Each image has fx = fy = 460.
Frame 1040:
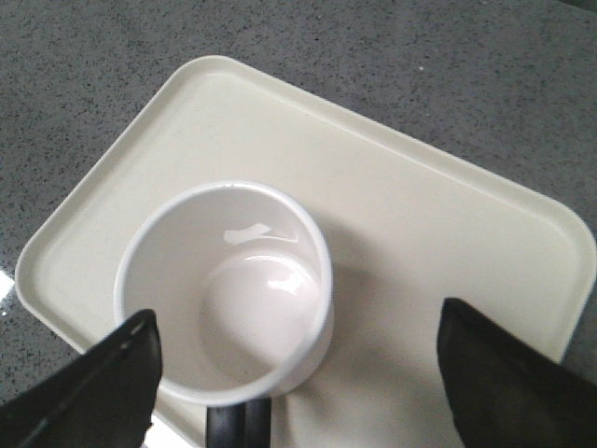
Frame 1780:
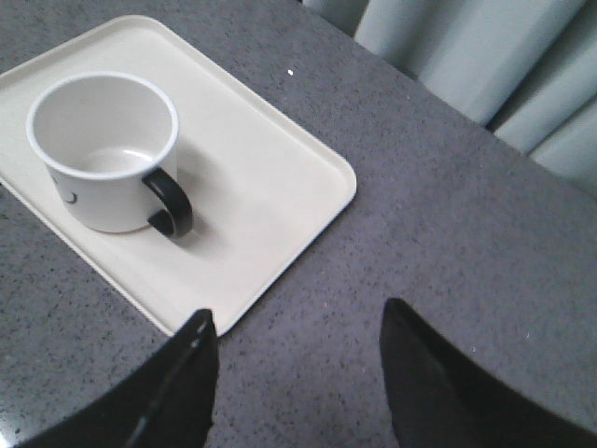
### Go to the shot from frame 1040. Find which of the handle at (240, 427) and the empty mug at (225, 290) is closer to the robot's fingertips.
the handle

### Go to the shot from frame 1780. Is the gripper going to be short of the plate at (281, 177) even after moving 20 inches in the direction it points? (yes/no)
no

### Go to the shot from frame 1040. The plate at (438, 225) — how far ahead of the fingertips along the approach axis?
6.4 inches

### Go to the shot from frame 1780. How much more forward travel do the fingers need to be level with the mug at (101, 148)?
10.9 inches

